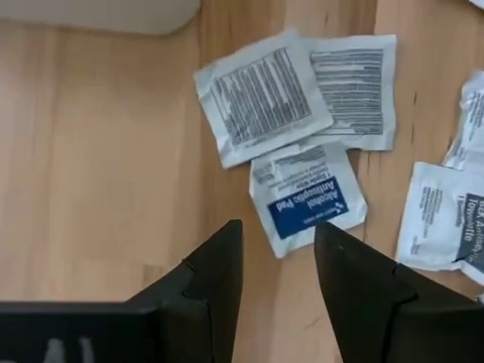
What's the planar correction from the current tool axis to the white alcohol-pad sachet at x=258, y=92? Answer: left by 8 mm; up by 43 mm
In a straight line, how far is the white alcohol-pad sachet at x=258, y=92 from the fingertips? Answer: 79 mm
